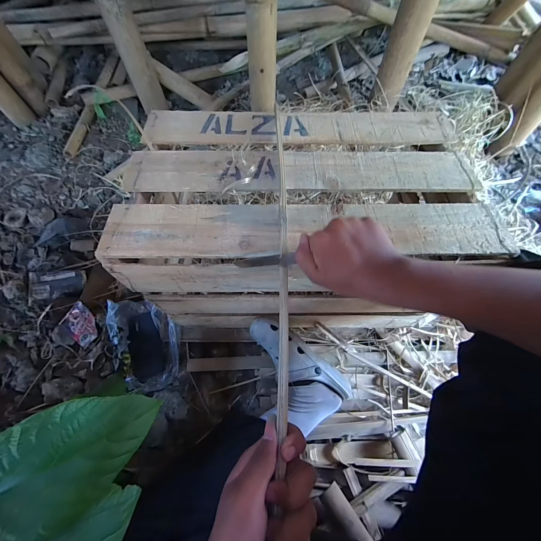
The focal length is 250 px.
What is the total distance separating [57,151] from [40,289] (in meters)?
0.532

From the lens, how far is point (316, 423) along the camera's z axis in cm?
52.7

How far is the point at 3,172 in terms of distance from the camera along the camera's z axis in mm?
840

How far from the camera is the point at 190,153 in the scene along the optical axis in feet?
1.440

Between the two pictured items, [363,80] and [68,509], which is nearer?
[68,509]

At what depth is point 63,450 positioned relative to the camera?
0.272m

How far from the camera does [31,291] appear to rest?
684mm

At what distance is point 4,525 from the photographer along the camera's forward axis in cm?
23.4

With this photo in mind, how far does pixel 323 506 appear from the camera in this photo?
1.603 feet

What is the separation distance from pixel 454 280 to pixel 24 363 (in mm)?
926

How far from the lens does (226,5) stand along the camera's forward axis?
3.195 feet

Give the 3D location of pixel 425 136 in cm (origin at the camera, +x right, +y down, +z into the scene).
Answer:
(29.2, -25.3, 46.6)

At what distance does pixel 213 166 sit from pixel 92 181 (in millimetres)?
725

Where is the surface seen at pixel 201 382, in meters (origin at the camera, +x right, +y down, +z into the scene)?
(-0.177, 0.289, 0.636)

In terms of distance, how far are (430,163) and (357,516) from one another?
67.4 cm

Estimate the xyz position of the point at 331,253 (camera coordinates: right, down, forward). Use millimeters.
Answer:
(67, -18, 274)

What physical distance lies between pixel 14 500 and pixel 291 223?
43.0cm

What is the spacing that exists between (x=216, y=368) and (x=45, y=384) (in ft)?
1.335

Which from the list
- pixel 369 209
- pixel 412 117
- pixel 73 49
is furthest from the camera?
pixel 73 49

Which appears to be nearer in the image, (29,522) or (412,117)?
(29,522)

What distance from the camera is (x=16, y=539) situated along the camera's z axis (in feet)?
0.770

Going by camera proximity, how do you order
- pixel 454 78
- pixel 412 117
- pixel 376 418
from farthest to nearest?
pixel 454 78, pixel 376 418, pixel 412 117

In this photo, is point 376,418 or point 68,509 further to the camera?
point 376,418
